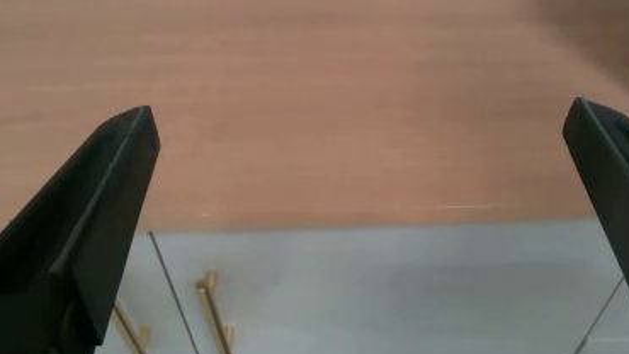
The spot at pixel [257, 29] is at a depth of 51.1cm.
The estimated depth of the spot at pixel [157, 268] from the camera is 39.5cm.
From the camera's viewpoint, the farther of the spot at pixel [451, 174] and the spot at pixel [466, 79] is the spot at pixel [466, 79].
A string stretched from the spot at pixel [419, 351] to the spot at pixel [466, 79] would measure 26.5cm.
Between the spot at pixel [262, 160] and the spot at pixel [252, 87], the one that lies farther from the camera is the spot at pixel [252, 87].
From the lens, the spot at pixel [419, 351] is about 53.7cm away.
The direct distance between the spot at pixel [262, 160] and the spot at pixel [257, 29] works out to 17.6cm.
